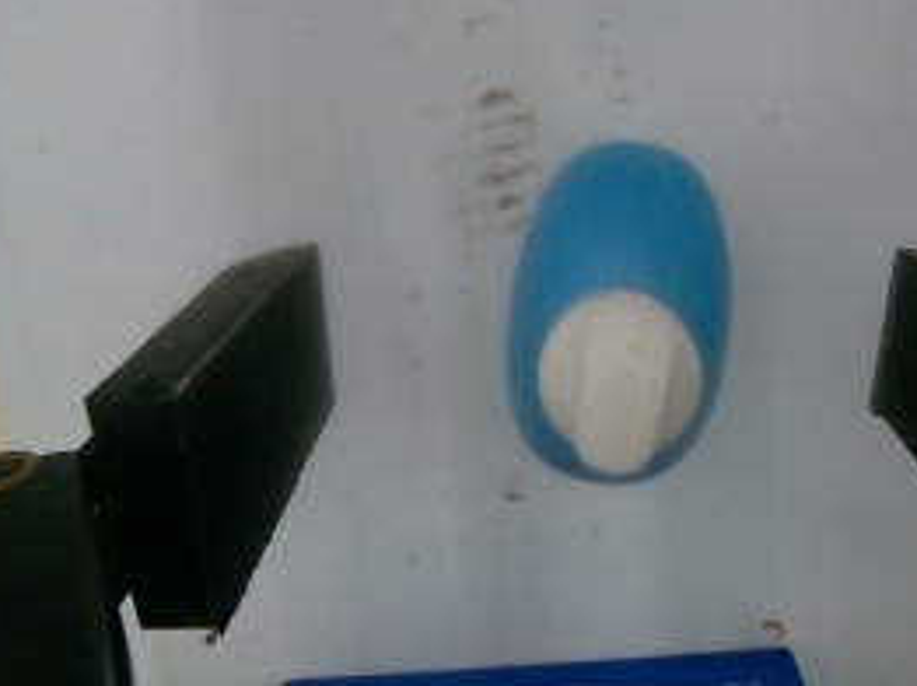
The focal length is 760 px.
Prompt: which way would the white cap at (621,379) have to go, left or right, to be in the middle of the frame horizontally?
Response: Left

Prompt: Does the bottle have to move left or right to be centred horizontally in the picture?
Response: Left

Prompt: Does the white cap at (621,379) have a width smaller than 2 centimeters?
Response: No

